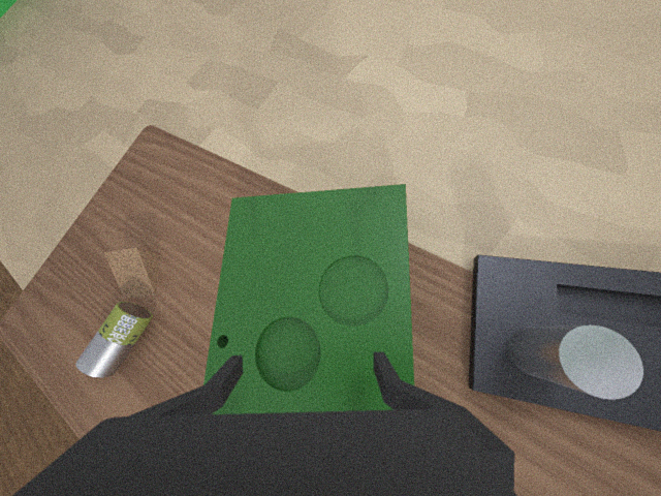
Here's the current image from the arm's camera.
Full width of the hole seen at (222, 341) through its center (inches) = 0.4
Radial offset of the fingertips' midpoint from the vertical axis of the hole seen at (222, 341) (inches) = 3.3
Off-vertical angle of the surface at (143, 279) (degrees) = 56
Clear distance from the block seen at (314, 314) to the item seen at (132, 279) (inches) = 4.1
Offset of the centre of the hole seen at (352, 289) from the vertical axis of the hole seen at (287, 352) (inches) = 2.6
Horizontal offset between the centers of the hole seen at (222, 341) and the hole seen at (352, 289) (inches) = 4.2
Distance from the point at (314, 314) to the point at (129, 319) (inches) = 7.2
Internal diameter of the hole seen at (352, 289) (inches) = 2.0
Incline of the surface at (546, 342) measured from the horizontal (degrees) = 90
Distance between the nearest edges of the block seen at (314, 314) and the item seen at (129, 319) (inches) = 3.6
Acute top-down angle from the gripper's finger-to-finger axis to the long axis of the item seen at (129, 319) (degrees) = 57
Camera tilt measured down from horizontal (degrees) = 69
